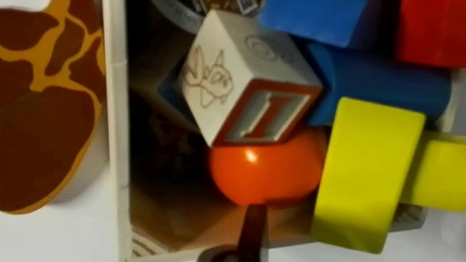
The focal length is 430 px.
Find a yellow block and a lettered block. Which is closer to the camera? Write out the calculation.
Yellow block: at (376, 134), depth ≈ 14.3 cm
Lettered block: at (249, 83), depth ≈ 11.7 cm
Depths: 11.7 < 14.3
Closer: lettered block
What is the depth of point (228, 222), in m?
0.167
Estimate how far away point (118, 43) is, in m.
0.114
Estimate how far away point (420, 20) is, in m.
0.138
